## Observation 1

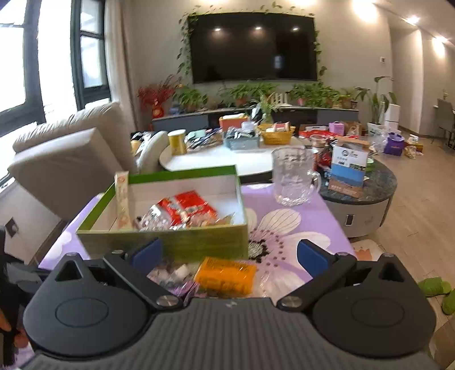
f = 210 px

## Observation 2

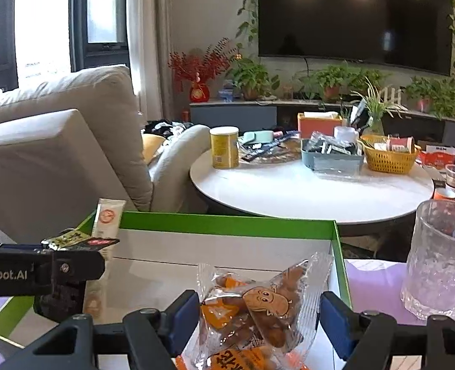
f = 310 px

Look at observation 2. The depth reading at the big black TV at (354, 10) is 1992 mm.
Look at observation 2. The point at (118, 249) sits 364 mm from the camera.
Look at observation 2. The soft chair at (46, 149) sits 491 mm from the camera.
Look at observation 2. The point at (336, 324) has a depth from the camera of 98 mm.
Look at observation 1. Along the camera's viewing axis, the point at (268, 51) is 2137 mm out.
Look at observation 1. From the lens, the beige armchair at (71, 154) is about 525 mm away.
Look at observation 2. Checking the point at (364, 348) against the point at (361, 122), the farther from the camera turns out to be the point at (361, 122).
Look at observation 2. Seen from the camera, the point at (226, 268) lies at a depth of 345 mm.
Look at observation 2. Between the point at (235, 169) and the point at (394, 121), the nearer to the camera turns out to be the point at (235, 169).
